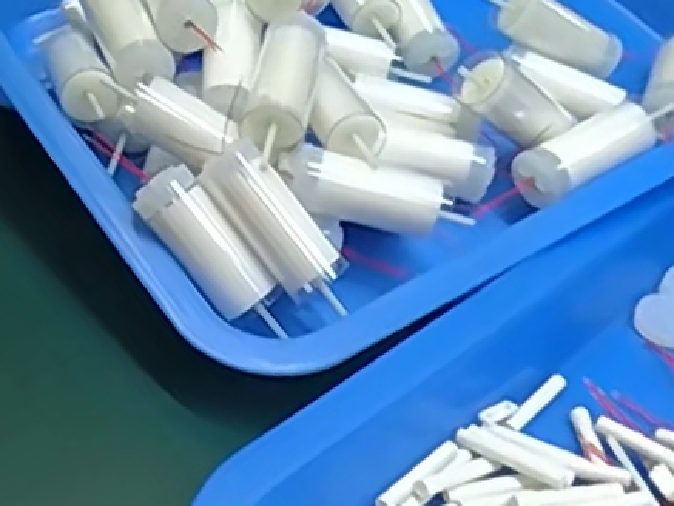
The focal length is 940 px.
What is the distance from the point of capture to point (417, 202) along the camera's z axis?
0.990ft

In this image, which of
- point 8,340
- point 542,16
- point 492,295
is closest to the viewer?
point 492,295

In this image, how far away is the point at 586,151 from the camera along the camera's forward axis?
34.1 centimetres

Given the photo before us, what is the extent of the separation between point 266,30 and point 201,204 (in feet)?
0.242

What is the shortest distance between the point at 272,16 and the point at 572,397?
0.520ft

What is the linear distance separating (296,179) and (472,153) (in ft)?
0.243

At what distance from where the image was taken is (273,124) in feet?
0.967

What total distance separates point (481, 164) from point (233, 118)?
9.5 cm

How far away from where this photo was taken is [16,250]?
0.473 m

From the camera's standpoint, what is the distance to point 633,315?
33.5cm

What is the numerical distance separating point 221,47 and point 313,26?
0.107 ft

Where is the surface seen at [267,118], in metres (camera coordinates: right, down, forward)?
(-0.022, -0.042, 0.293)

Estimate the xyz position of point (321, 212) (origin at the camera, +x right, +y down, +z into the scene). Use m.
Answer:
(-0.005, -0.013, 0.304)

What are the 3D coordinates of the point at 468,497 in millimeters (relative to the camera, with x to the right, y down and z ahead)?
(34, 65, 255)

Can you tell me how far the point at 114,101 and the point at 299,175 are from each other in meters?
0.074

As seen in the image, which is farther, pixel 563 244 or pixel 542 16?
pixel 542 16

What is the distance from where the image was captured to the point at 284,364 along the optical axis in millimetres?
267

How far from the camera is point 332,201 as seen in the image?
30.1 centimetres

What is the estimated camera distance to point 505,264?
0.990 feet

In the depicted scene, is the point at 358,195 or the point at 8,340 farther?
the point at 8,340

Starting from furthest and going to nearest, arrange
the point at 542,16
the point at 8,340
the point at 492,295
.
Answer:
the point at 8,340
the point at 542,16
the point at 492,295

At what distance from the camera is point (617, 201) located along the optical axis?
0.329 metres
